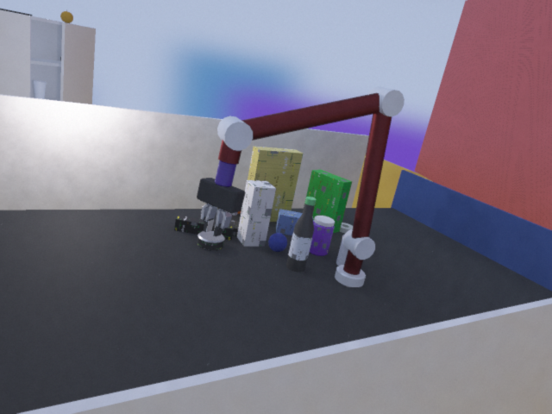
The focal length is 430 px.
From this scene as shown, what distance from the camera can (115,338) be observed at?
871mm

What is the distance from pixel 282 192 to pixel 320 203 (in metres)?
0.16

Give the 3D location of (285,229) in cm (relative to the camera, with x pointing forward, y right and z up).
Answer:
(157.3, 3.3, -8.4)

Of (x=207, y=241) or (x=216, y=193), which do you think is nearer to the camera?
(x=216, y=193)

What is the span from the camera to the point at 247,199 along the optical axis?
139.9 centimetres

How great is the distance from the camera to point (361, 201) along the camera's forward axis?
1210mm

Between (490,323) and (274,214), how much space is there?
2.868ft

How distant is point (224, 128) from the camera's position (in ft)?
3.25

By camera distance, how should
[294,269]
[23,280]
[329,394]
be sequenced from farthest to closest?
[294,269] > [23,280] > [329,394]

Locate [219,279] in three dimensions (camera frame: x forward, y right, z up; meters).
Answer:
(1.174, -0.156, -0.201)

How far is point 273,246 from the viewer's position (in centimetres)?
138.9

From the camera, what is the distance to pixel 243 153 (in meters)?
2.03

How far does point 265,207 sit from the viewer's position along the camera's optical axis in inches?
54.69

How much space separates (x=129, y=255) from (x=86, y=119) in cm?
71.9

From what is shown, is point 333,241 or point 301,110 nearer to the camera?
point 301,110

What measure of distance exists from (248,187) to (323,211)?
418 mm

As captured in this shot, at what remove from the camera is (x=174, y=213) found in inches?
61.84
